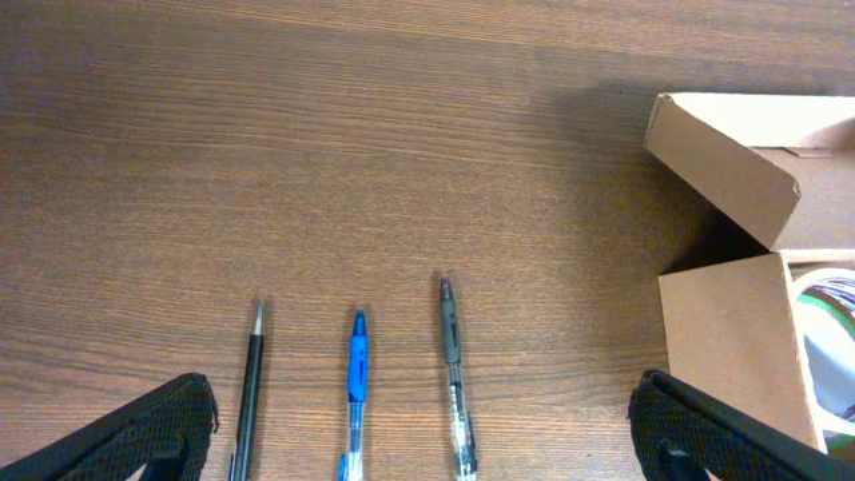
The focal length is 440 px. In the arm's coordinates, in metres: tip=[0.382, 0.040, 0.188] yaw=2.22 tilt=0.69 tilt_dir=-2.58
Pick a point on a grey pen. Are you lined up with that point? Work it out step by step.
Grey pen: at (461, 416)
Spot straight below the gripper: (405, 360)
Gap right in the image ≈ 0.037 m
Gap up in the image ≈ -0.034 m
Image right, in the arm's axes = (cos(yaw), sin(yaw)) = (cos(2.22), sin(2.22)) = (-0.605, 0.797)
Image up, in the arm's axes = (-sin(yaw), cos(yaw)) = (-0.797, -0.605)
Move = gap right · image right + gap up · image up = 0.037 · (-0.605, 0.797) + (-0.034) · (-0.797, -0.605) = (0.005, 0.050) m
New position = tip + move = (0.382, 0.040) + (0.005, 0.050) = (0.387, 0.090) m
Distance to move = √(0.005² + 0.050²) = 0.050 m
Lined up (within 0.02 m)? 0.050 ≥ 0.02, so no
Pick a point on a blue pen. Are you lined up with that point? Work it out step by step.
Blue pen: at (357, 373)
Spot straight below the gripper: (405, 360)
Gap right in the image ≈ -0.031 m
Gap up in the image ≈ -0.008 m
Image right, in the arm's axes = (cos(yaw), sin(yaw)) = (cos(2.22), sin(2.22)) = (-0.605, 0.797)
Image up, in the arm's axes = (-sin(yaw), cos(yaw)) = (-0.797, -0.605)
Move = gap right · image right + gap up · image up = -0.031 · (-0.605, 0.797) + (-0.008) · (-0.797, -0.605) = (0.025, -0.020) m
New position = tip + move = (0.382, 0.040) + (0.025, -0.020) = (0.407, 0.020) m
Distance to move = √(0.025² + (-0.020)²) = 0.032 m
Lined up (within 0.02 m)? 0.032 ≥ 0.02, so no
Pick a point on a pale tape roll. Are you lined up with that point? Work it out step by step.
Pale tape roll: at (826, 333)
Spot straight below the gripper: (405, 360)
Gap right in the image ≈ 0.264 m
Gap up in the image ≈ 0.018 m
Image right, in the arm's axes = (cos(yaw), sin(yaw)) = (cos(2.22), sin(2.22)) = (-0.605, 0.797)
Image up, in the arm's axes = (-sin(yaw), cos(yaw)) = (-0.797, -0.605)
Move = gap right · image right + gap up · image up = 0.264 · (-0.605, 0.797) + 0.018 · (-0.797, -0.605) = (-0.174, 0.200) m
New position = tip + move = (0.382, 0.040) + (-0.174, 0.200) = (0.208, 0.240) m
Distance to move = √((-0.174)² + 0.200²) = 0.265 m
Lined up (within 0.02 m)? 0.265 ≥ 0.02, so no
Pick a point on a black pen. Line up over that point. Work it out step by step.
Black pen: at (242, 456)
Spot straight below the gripper: (405, 360)
Gap right in the image ≈ -0.099 m
Gap up in the image ≈ -0.057 m
Image right, in the arm's axes = (cos(yaw), sin(yaw)) = (cos(2.22), sin(2.22)) = (-0.605, 0.797)
Image up, in the arm's axes = (-sin(yaw), cos(yaw)) = (-0.797, -0.605)
Move = gap right · image right + gap up · image up = -0.099 · (-0.605, 0.797) + (-0.057) · (-0.797, -0.605) = (0.105, -0.044) m
New position = tip + move = (0.382, 0.040) + (0.105, -0.044) = (0.487, -0.004) m
Distance to move = √(0.105² + (-0.044)²) = 0.114 m
Lined up to begin with (within 0.02 m)? 0.114 ≥ 0.02, so no
